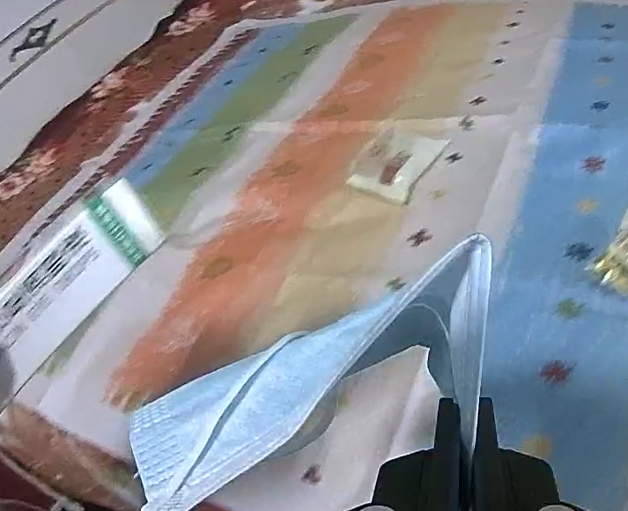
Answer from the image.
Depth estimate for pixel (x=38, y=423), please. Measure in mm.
Approx. 503 millimetres
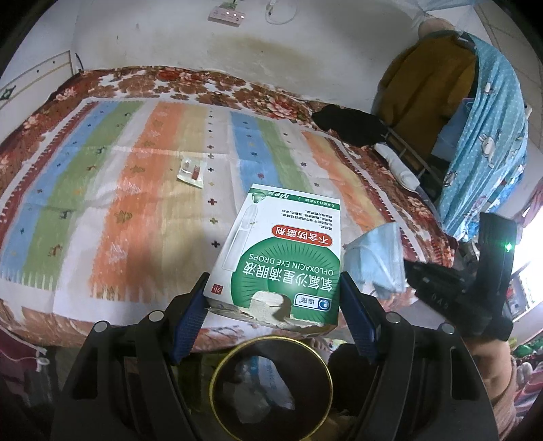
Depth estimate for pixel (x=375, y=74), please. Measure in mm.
Approx. 1068 millimetres
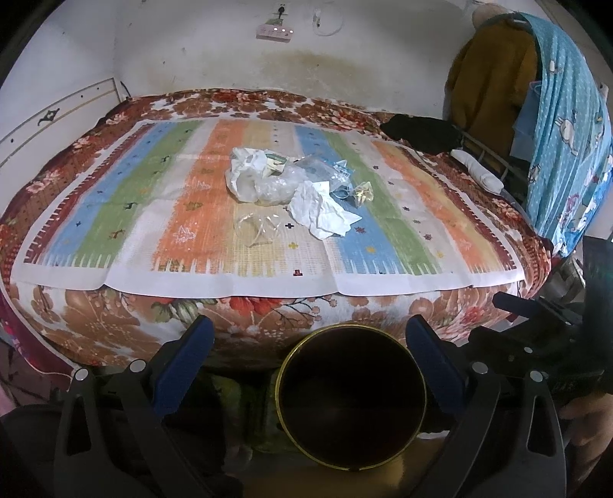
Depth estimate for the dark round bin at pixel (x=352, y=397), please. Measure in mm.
Approx. 479 millimetres
